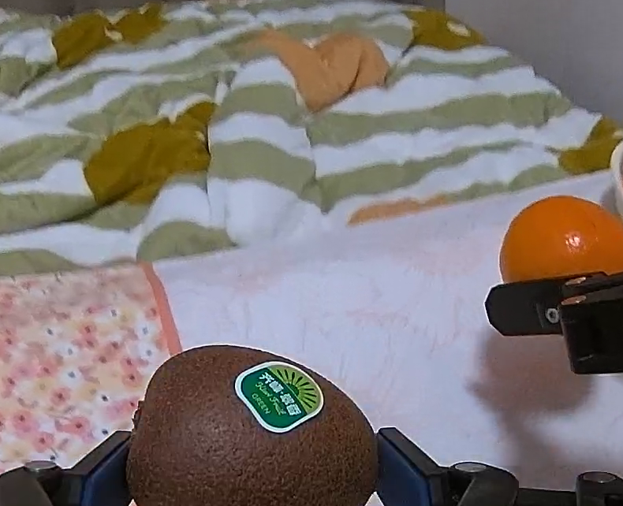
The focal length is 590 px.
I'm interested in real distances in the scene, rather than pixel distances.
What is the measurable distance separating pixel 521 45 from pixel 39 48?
3.160 feet

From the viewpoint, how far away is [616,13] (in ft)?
3.005

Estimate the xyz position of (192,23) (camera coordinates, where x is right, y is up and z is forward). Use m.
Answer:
(-0.207, 0.420, 0.997)

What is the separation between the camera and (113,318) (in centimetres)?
25.9

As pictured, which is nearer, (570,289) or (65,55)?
(570,289)

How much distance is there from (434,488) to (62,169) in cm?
63.4

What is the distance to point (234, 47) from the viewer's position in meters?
0.908

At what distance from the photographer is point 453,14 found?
1348 millimetres

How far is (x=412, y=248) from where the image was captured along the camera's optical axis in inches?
12.46

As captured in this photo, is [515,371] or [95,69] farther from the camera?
[95,69]

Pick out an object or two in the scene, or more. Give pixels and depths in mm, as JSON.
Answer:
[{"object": "kiwi", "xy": [250, 458], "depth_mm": 117}, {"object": "bedsheet", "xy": [337, 304], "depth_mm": 278}]

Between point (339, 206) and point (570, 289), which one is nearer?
point (570, 289)

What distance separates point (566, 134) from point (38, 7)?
1.089 meters

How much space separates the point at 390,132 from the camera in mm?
796

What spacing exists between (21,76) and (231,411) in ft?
2.975

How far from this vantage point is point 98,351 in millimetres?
243

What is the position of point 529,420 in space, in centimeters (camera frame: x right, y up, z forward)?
(9.5, -7.0, 23.4)

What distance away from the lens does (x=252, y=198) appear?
1.866 feet
